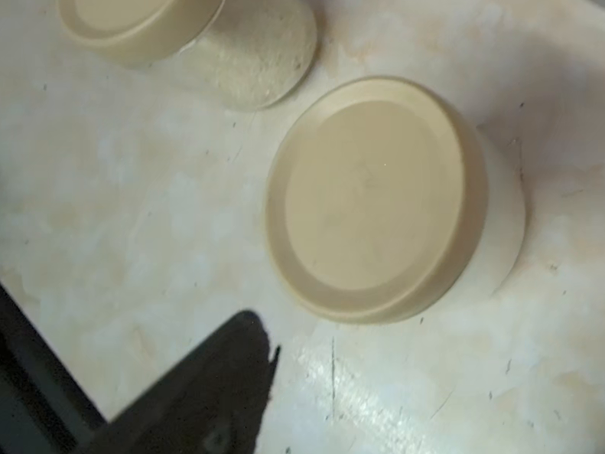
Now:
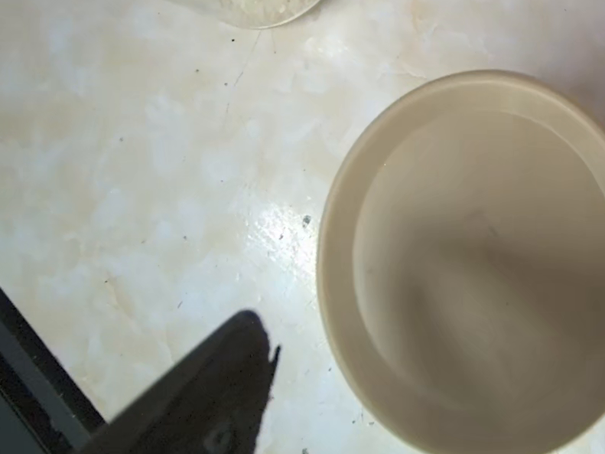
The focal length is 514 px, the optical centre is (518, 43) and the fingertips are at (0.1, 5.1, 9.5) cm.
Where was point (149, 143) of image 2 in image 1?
[170, 214]
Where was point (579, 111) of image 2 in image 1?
[430, 97]
